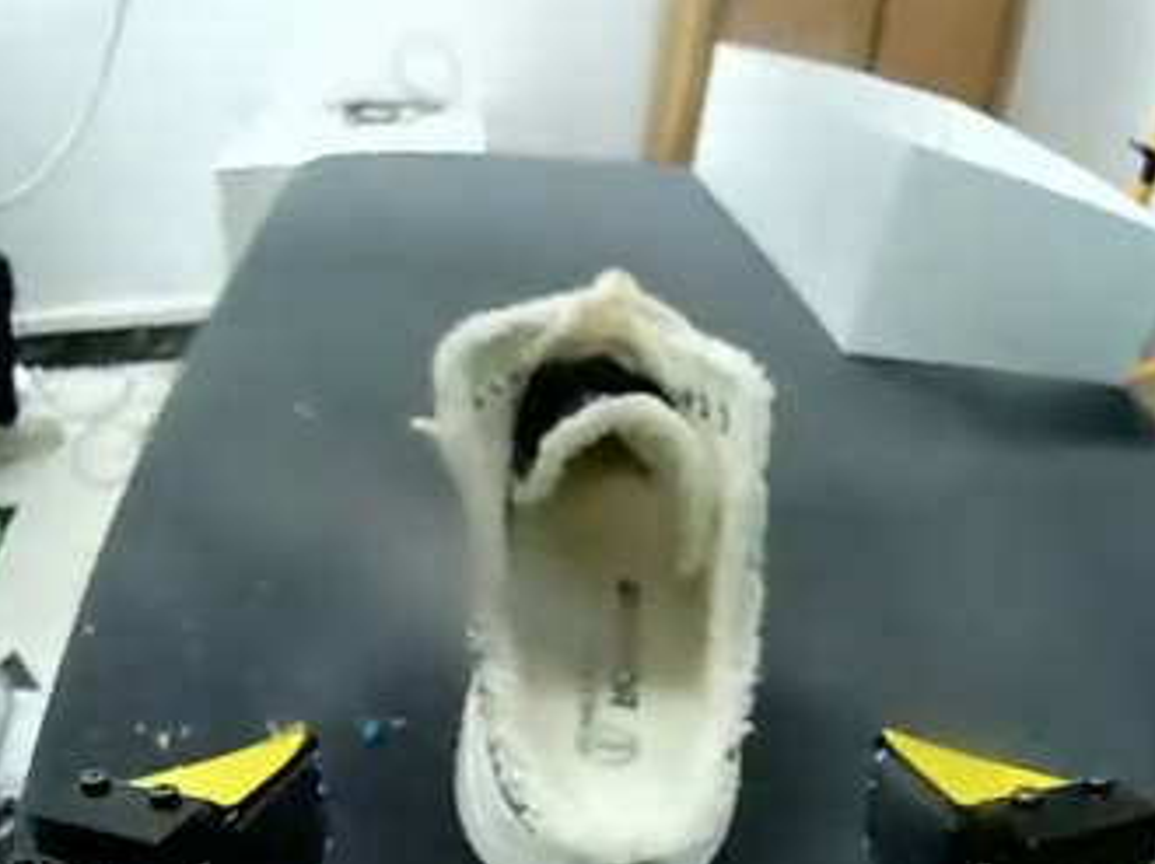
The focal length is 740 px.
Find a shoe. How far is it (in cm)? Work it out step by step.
Position in the image: (596, 428)
Opposite edges: (473, 586), (759, 601)
Apparent span = √((759 − 473)² + (601 − 586)²) = 286 px
Physical span ≈ 7.4 cm
Distance = focal length × physical span / apparent span = 740 × 7.4 / 286 = 19.1 cm
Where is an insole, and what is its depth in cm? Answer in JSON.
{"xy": [607, 627], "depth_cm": 22.7}
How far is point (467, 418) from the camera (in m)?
0.19
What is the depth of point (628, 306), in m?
0.26
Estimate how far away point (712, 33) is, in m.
1.22
